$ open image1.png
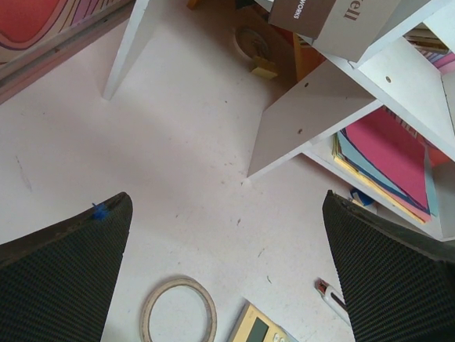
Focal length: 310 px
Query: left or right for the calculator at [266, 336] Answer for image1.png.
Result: right
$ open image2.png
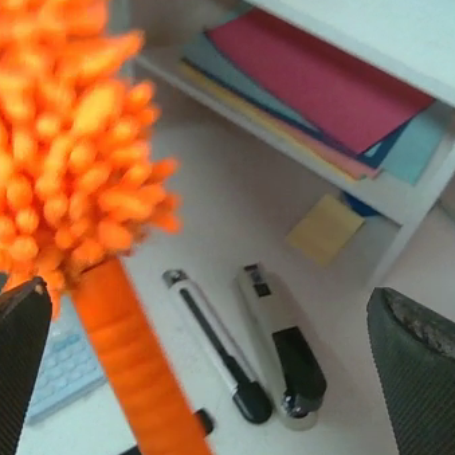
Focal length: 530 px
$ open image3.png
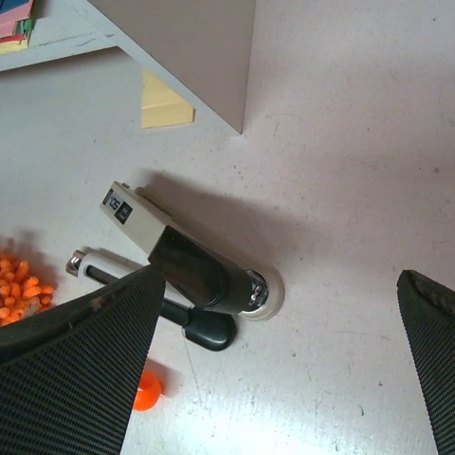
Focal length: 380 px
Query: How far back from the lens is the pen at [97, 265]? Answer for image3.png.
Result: 29.8 cm
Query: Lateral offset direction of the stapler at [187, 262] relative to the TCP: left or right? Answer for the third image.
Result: left
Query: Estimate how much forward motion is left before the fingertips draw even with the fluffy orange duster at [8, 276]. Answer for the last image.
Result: 8.3 cm
